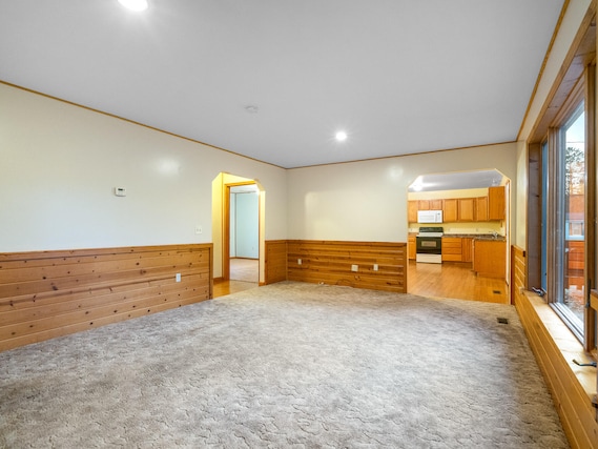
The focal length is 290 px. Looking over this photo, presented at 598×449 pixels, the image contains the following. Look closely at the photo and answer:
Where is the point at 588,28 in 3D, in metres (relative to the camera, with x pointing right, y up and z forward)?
(1.35, 0.91, 1.39)

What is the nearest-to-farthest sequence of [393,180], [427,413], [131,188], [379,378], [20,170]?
[427,413] → [379,378] → [20,170] → [131,188] → [393,180]

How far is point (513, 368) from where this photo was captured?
91.4 inches

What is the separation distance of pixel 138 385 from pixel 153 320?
160cm

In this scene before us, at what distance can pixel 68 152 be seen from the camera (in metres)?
3.02

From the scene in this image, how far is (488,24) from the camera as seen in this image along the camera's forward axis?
6.18 ft

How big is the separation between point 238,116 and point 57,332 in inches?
117

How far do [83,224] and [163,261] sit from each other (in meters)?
1.07

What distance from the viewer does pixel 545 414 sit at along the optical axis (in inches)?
68.8

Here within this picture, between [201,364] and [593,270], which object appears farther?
[201,364]

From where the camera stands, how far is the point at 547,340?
206 centimetres

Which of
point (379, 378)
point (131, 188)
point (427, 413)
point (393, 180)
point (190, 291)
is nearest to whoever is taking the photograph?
point (427, 413)

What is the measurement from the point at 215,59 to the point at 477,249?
696cm

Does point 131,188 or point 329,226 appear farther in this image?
point 329,226

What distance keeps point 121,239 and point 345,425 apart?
316 cm

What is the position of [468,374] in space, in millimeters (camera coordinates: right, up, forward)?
(1280, -1140, 2230)

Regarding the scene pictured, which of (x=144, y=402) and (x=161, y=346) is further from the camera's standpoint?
(x=161, y=346)

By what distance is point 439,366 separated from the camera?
7.76ft

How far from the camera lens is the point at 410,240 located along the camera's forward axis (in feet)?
32.1

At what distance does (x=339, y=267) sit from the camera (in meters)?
5.76

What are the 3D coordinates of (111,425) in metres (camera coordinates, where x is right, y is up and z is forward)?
(-1.05, -1.13, 1.61)

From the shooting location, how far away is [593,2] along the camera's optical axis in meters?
1.28

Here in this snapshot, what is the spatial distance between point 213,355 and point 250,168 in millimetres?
3709
